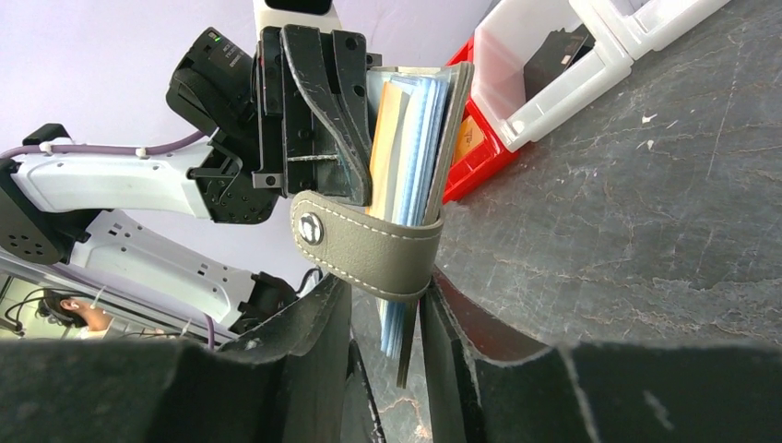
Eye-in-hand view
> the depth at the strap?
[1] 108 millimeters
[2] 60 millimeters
[1] 108 millimeters
